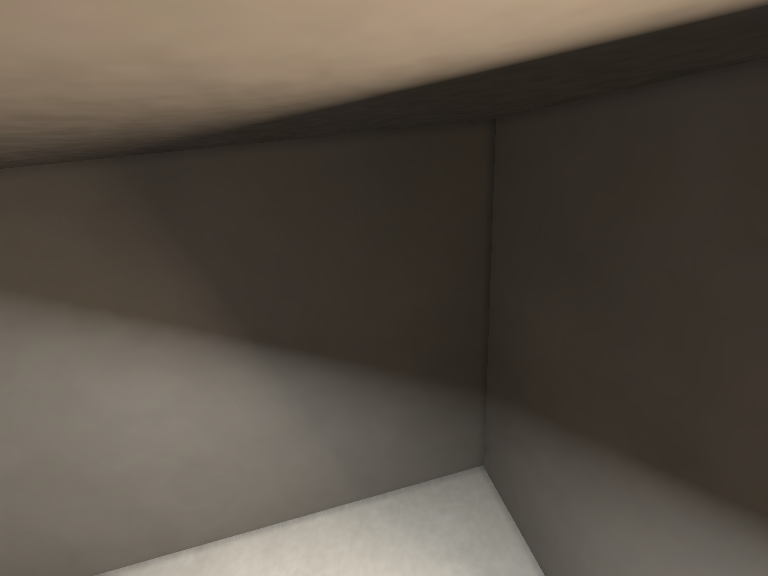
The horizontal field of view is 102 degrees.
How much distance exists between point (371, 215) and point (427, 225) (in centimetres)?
28.4

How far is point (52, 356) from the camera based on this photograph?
139.7 cm

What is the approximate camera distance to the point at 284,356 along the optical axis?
164.0cm

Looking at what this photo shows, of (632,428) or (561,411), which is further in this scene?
(561,411)

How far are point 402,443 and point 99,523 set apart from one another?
1.794 m

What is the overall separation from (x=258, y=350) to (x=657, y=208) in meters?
1.642

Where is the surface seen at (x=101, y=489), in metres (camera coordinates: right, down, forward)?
(-1.538, 1.097, 1.705)

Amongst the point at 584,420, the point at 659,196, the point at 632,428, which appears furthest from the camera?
the point at 584,420

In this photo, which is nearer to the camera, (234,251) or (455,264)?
(234,251)

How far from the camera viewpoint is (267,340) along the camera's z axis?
1.586 meters

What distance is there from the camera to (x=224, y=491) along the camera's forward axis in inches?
74.44

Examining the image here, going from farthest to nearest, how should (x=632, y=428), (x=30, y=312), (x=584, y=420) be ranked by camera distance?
(x=30, y=312) > (x=584, y=420) > (x=632, y=428)

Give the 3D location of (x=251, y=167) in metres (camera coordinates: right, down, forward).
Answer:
(-0.545, -0.496, 1.288)

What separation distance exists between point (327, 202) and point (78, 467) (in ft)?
6.191

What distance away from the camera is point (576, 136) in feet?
3.280

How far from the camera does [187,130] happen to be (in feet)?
2.223

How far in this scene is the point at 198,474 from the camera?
180.4 centimetres

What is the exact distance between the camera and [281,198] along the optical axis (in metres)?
1.355

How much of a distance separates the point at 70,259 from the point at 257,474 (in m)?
1.482

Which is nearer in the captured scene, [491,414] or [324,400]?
[324,400]

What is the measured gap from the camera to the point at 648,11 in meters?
0.268

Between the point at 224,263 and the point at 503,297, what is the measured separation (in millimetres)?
1355

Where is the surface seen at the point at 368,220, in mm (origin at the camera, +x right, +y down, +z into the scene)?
(-73, -317, 1469)
